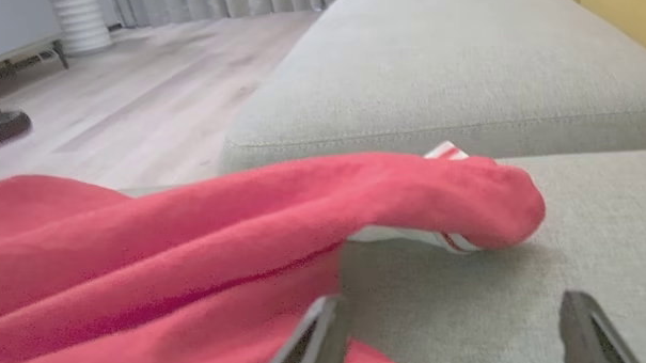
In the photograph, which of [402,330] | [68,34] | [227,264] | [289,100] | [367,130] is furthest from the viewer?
[68,34]

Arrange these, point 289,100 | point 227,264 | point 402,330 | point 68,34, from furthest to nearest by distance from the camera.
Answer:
point 68,34 → point 289,100 → point 402,330 → point 227,264

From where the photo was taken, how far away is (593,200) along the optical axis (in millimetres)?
279

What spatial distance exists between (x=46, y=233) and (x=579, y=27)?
30.01 inches

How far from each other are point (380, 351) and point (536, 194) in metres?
0.11

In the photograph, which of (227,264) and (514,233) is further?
(514,233)

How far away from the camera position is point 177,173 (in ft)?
4.99

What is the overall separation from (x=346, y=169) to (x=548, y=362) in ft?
0.34

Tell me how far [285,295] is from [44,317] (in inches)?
2.56

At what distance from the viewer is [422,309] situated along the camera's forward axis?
0.21 m

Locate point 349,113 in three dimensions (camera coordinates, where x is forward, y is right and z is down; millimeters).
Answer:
(596, 30, -72)

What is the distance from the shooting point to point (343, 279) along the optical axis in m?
0.25

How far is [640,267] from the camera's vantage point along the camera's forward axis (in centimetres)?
21.2

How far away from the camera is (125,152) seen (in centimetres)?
175.2

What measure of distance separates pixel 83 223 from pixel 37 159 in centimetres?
181.1

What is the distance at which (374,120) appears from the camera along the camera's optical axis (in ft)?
1.91

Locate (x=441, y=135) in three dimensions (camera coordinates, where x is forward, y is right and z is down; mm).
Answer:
(556, 123, -50)

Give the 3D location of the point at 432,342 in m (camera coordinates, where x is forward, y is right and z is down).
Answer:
(0.195, 0.041, 0.062)

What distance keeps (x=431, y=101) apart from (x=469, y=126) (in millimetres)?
53

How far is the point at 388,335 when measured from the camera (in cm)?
20.4

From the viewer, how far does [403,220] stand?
0.18 meters

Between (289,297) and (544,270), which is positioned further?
(544,270)

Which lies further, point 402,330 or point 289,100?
point 289,100
